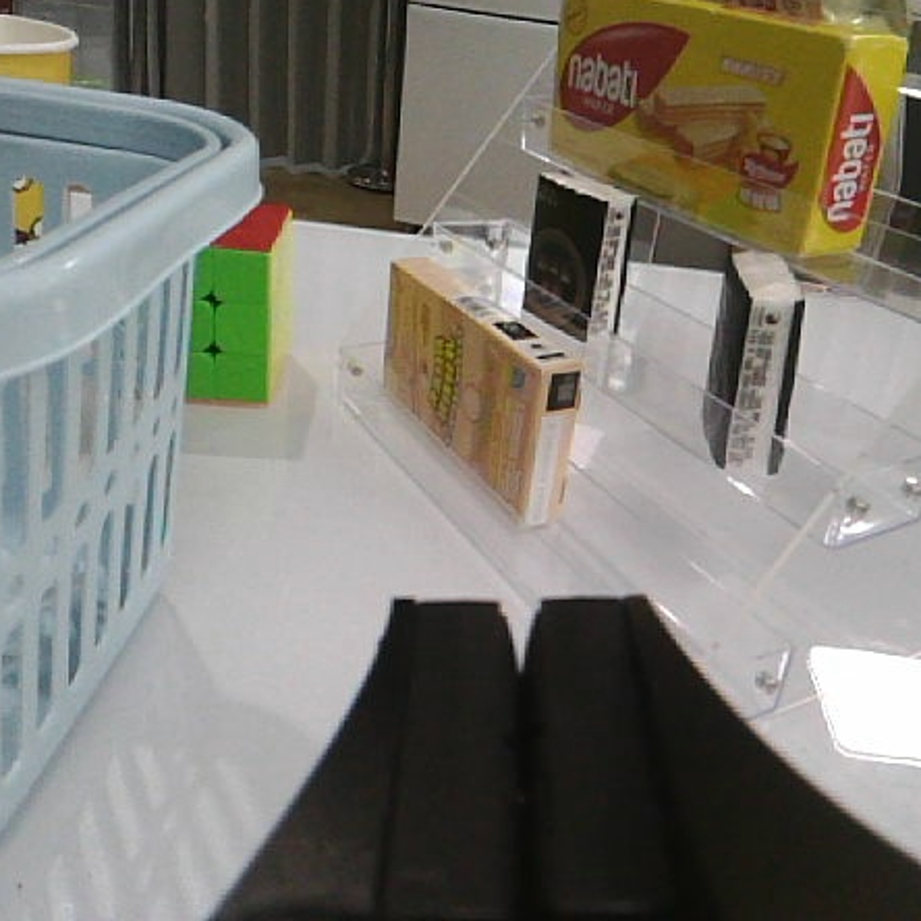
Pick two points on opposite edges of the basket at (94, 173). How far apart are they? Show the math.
Physical size: about 23.1 cm
Edge pixels: (52, 86), (52, 756)
Size in pixels = 756 - 86 = 670 px
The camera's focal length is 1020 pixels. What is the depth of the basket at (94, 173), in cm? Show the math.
Distance from the camera = focal length * physical size / size in pixels = 1020 * 23.1 / 670 = 35.2 cm
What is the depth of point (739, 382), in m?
0.393
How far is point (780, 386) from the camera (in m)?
0.392
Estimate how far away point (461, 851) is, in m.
0.075
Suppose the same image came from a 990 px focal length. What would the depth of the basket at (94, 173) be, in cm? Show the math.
Distance from the camera = focal length * physical size / size in pixels = 990 * 23.1 / 670 = 34.1 cm
